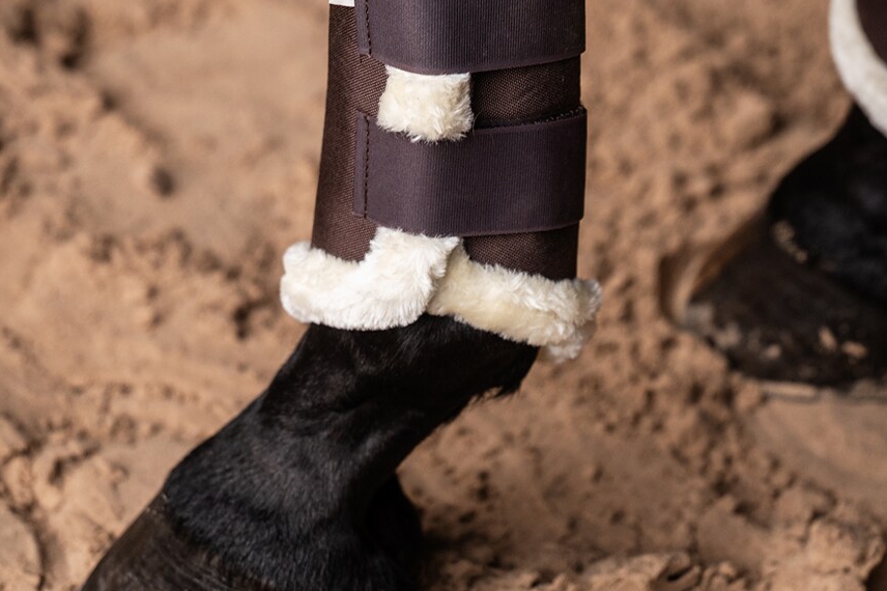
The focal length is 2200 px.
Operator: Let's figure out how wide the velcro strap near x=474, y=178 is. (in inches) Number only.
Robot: 1.8
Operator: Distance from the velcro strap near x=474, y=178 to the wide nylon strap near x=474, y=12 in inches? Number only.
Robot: 3.0
